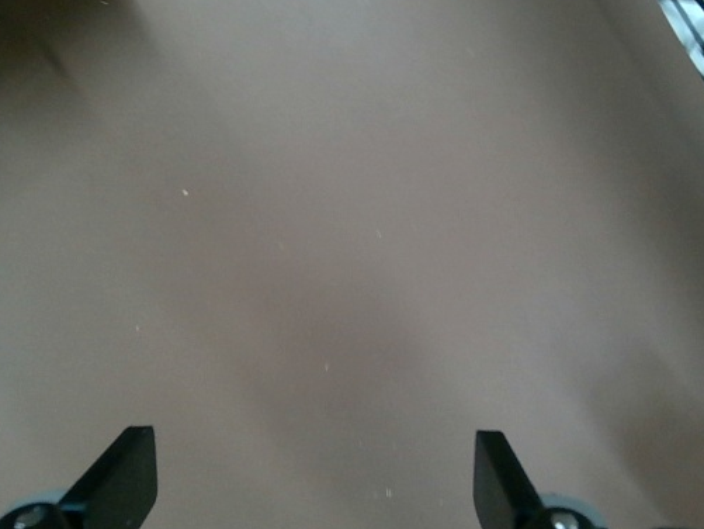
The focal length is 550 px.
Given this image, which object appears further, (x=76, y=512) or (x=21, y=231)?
(x=21, y=231)

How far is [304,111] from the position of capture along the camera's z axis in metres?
0.509

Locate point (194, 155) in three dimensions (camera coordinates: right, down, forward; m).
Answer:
(-0.151, -0.105, 0.519)

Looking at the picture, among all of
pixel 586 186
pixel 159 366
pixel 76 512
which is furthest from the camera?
pixel 159 366

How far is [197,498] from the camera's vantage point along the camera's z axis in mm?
589

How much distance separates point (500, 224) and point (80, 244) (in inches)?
16.30

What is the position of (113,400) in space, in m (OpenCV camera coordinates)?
(-0.248, 0.141, 0.570)

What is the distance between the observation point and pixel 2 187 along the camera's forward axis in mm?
531

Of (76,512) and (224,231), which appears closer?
(76,512)

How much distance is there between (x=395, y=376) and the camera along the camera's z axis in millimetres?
556

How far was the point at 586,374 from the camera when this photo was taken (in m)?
0.549

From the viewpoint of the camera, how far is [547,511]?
11.0cm

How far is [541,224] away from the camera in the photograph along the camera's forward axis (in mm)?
522

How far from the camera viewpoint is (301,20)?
1.618ft

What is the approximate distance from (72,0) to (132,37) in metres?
0.064

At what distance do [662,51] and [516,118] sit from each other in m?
0.145

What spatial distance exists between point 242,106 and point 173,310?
0.213 metres

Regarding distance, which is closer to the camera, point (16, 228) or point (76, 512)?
point (76, 512)

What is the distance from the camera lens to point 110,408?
22.52 inches

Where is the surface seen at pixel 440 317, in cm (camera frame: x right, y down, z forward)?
(8.8, 5.2, 54.3)

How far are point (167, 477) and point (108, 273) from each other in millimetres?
226

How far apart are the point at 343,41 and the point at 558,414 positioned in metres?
0.426

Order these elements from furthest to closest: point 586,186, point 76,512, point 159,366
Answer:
point 159,366, point 586,186, point 76,512
